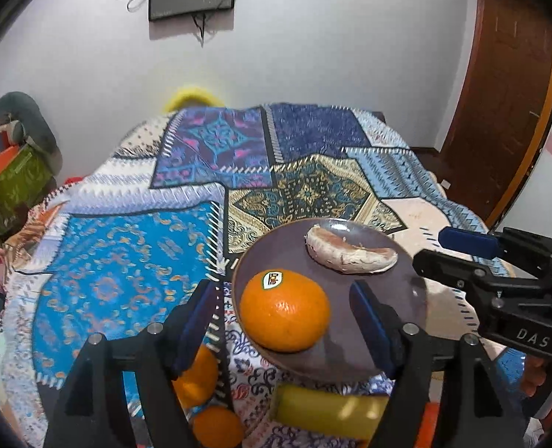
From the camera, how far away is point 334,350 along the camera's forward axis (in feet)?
0.529

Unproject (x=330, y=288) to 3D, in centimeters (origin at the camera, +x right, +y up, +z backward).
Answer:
(5.4, -6.4, -21.5)

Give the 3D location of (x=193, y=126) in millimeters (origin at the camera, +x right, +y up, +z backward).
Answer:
(-163, 190, -395)

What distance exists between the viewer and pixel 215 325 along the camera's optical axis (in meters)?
0.179

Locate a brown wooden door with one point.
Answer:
(505, 96)

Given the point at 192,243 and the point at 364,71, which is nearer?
the point at 192,243

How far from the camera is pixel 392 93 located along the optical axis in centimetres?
124.3

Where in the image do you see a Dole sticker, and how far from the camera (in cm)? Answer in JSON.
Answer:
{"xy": [272, 281], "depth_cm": 15.1}

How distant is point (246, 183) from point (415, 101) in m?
1.717

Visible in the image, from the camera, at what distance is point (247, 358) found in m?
0.162

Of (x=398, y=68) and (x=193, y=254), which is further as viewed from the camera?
(x=398, y=68)

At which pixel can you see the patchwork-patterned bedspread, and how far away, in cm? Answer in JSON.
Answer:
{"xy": [135, 266], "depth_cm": 21.4}

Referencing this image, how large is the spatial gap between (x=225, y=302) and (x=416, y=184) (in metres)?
0.396

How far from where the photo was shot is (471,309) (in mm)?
187

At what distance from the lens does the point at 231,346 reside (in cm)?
16.7

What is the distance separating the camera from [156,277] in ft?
0.696

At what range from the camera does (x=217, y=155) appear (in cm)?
36.9

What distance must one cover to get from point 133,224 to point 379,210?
13.52 inches

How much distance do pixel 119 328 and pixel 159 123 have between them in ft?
1.236

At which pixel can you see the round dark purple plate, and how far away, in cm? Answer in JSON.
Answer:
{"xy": [398, 288], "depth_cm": 20.5}

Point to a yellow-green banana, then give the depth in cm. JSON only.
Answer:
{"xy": [328, 410], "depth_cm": 11.2}

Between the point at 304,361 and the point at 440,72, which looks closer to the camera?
the point at 304,361
